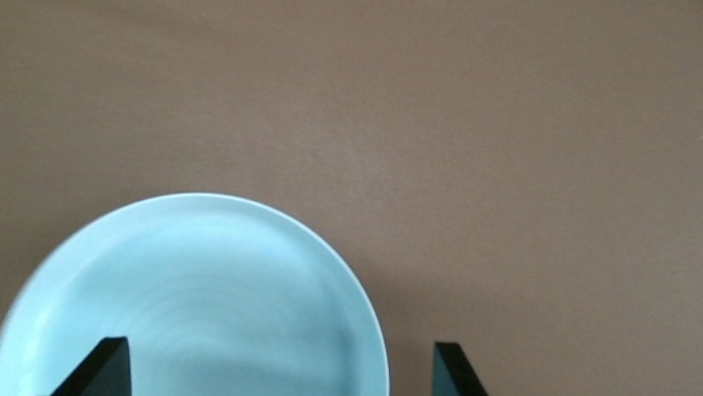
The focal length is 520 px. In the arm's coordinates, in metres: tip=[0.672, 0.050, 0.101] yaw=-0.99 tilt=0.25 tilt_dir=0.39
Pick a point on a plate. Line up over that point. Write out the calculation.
Plate: at (246, 320)
Spot straight below the gripper: (288, 310)
Error right in the image ≈ -0.021 m
Error up in the image ≈ -0.004 m
Image right, in the arm's axes = (cos(yaw), sin(yaw)) = (cos(-0.99), sin(-0.99)) = (0.549, -0.836)
Image up, in the arm's axes = (-sin(yaw), cos(yaw)) = (0.836, 0.549)
Move = error right × image right + error up × image up = -0.021 × (0.549, -0.836) + (-0.004) × (0.836, 0.549) = (-0.015, 0.015) m
New position = tip + move = (0.672, 0.050) + (-0.015, 0.015) = (0.657, 0.065) m
Length of the move = √((-0.015)² + 0.015²) = 0.021 m
Already lined up (within 0.02 m)? 0.021 ≥ 0.02, so no
